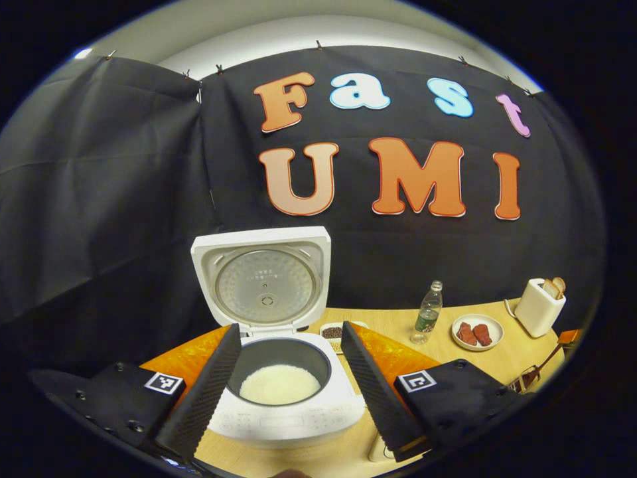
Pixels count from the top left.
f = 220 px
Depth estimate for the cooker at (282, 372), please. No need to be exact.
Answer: around 39cm
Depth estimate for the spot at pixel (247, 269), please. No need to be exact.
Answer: around 35cm
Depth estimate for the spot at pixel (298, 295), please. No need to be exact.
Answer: around 40cm
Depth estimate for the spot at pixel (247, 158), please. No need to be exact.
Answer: around 83cm
